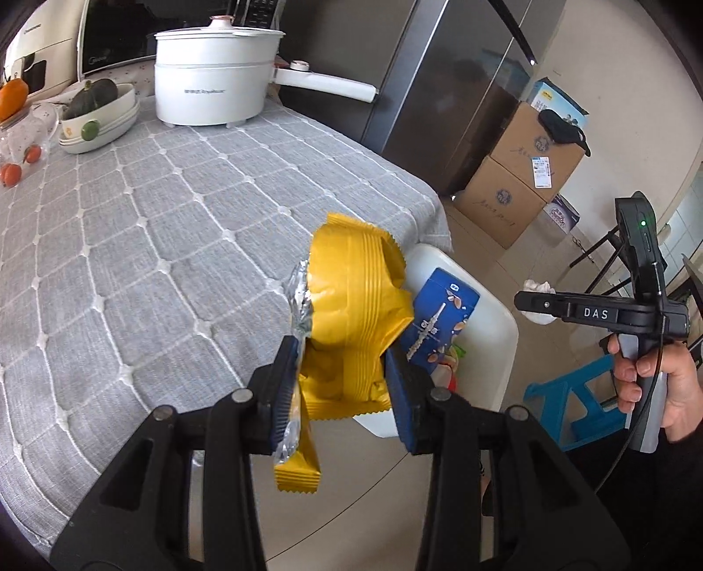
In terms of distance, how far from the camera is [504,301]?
826 millimetres

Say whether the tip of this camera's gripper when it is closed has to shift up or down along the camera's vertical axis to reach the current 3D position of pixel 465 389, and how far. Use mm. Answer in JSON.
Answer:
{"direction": "down", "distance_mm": 144}

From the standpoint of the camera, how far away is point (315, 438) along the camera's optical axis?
0.421 m

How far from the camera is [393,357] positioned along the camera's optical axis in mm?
95

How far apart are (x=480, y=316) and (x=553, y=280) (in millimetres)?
1115

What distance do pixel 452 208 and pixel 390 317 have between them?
116.5 cm

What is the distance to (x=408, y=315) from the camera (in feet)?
0.335

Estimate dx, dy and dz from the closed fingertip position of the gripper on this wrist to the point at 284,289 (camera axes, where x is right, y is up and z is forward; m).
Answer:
(-0.046, 0.024, 0.094)

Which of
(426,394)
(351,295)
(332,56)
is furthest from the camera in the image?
(332,56)

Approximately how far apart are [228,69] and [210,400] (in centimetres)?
42.6

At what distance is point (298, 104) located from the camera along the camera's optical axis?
696mm

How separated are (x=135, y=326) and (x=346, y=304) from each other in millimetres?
171

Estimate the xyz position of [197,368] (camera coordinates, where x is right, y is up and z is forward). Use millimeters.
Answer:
(-99, -64, 162)

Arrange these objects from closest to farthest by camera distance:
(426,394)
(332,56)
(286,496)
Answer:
(426,394)
(286,496)
(332,56)

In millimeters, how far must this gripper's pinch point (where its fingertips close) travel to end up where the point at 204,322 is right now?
115

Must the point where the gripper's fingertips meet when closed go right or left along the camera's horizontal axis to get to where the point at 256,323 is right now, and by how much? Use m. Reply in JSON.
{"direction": "left", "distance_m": 0.064}

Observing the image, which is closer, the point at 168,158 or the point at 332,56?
the point at 168,158

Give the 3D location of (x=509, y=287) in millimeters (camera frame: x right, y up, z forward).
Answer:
(650, -39, 892)

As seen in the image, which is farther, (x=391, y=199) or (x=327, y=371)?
(x=391, y=199)

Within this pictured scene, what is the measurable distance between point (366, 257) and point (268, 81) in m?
0.462

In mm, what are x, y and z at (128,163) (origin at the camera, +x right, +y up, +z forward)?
(-300, 161, 269)

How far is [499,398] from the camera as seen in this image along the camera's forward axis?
0.888ft

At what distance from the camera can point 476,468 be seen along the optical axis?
43 millimetres

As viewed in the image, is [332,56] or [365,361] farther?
[332,56]

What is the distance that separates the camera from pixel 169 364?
15.3 cm

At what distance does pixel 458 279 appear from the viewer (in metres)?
0.403

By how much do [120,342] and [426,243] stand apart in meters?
0.427
